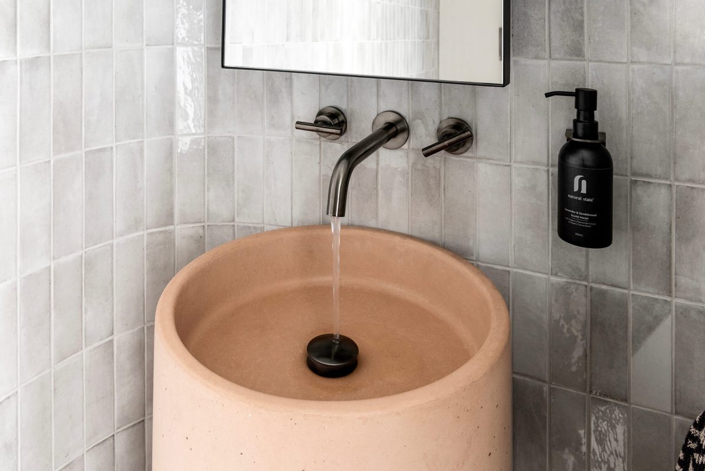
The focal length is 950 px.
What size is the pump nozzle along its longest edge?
6.2 centimetres
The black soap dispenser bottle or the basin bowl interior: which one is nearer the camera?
the black soap dispenser bottle
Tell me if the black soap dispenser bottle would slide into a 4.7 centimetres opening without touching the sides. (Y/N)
N
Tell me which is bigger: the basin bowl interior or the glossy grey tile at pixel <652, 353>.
the basin bowl interior
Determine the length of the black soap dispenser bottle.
18.7 centimetres
